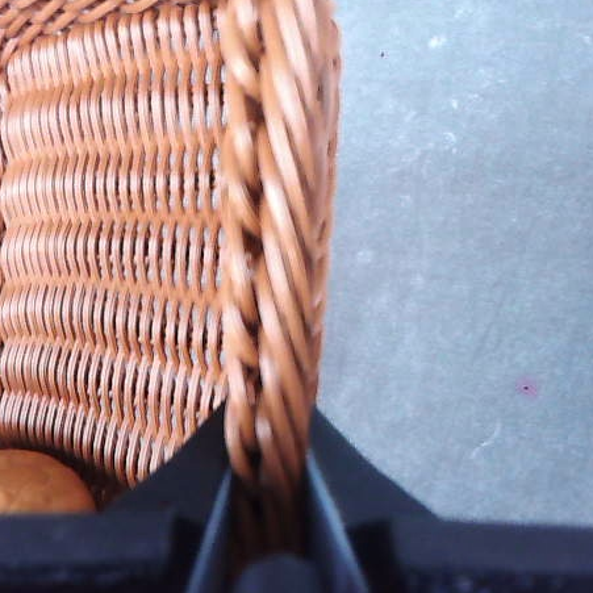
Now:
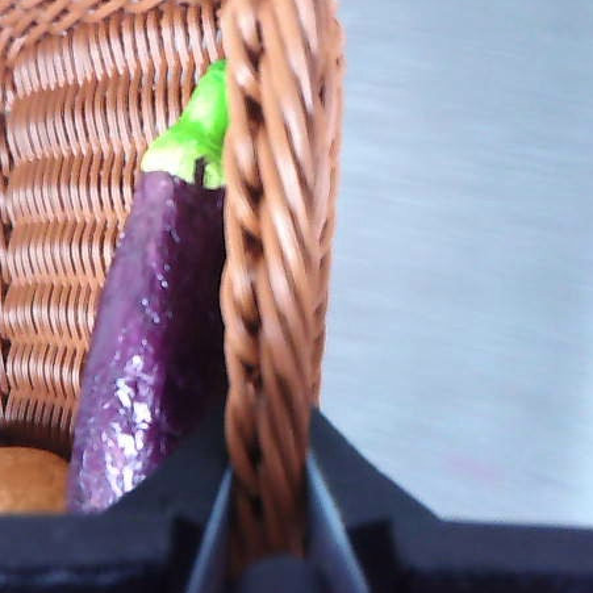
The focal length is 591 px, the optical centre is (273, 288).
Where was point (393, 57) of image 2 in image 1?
[489, 76]
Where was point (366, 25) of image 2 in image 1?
[470, 52]
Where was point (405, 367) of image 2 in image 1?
[466, 301]
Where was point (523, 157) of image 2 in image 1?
[588, 156]
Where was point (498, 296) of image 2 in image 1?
[554, 254]
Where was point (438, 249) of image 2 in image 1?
[507, 215]
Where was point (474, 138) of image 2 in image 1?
[548, 139]
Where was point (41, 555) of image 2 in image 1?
on the gripper
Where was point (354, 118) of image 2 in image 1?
[450, 115]
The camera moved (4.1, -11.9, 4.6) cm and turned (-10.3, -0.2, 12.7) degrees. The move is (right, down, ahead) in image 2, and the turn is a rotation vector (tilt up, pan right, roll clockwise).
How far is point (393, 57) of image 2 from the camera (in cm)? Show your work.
Match in image 1: (489, 76)
Lens distortion: small
Corrected for the turn = (489, 76) rotated by (10.3, 0.2, -12.7) degrees = (443, -102)
Shift in y = -102 − 57 = -159 px
Pixels from centre = -102 − 288 = -390 px
Depth = (focal length × move down − pixels from centre × move ahead) / shift = (591 × (-11.9) − (-390) × 4.6) / (-159) = (-7032.9 − (-1794)) / (-159) = -5238.9 / (-159) = 32.9 cm
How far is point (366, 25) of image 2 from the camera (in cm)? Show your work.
Match in image 1: (470, 52)
Lens distortion: small
Corrected for the turn = (470, 52) rotated by (10.3, 0.2, -12.7) degrees = (418, -126)
Shift in y = -126 − 25 = -151 px
Pixels from centre = -126 − 288 = -414 px
Depth = (focal length × move down − pixels from centre × move ahead) / shift = (591 × (-11.9) − (-414) × 4.6) / (-151) = (-7032.9 − (-1904.4)) / (-151) = -5128.5 / (-151) = 34.0 cm
